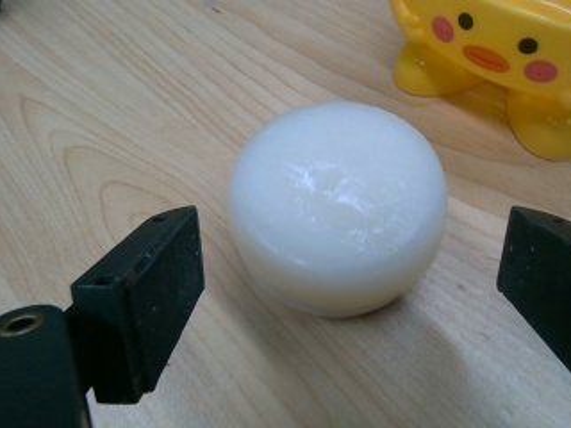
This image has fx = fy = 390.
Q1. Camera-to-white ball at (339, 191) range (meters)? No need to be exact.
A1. about 0.10 m

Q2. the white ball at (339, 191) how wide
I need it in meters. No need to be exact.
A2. about 0.06 m

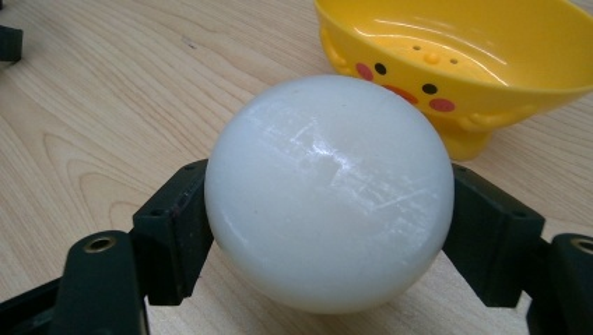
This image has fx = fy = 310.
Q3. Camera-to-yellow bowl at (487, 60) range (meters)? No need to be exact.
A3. about 0.15 m

